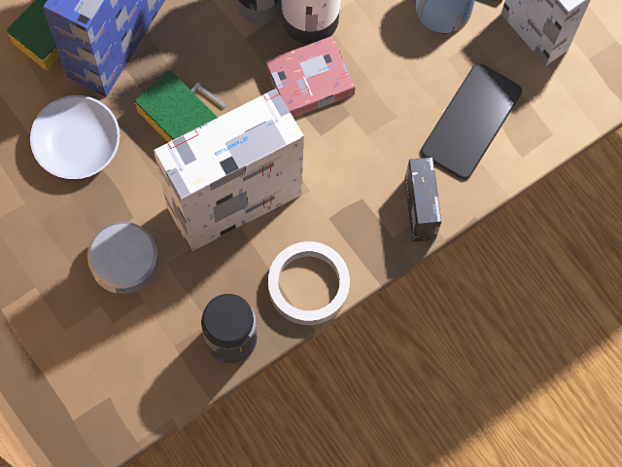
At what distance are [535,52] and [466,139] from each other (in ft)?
0.505

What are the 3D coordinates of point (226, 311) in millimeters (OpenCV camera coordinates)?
(-97, 91, 1749)

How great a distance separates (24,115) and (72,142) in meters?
0.074

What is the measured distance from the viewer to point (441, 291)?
2560mm

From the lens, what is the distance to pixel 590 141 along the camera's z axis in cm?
193.6

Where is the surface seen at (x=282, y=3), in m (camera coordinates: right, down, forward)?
(-0.036, -0.291, 1.911)

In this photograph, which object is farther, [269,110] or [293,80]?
[293,80]

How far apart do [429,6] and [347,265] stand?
34.5 cm

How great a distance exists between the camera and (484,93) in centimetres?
194.4

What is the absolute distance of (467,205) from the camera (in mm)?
1908

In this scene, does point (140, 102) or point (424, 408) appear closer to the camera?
point (140, 102)

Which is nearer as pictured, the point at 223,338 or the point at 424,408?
the point at 223,338

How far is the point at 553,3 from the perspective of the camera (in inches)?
72.01

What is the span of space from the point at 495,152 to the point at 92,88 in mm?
521

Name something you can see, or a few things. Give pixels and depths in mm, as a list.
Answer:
- jar (229, 328): 1744 mm
- box (232, 169): 1692 mm

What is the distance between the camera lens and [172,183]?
1.686 meters

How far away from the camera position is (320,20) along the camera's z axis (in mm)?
1904

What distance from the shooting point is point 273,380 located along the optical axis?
2.510 meters
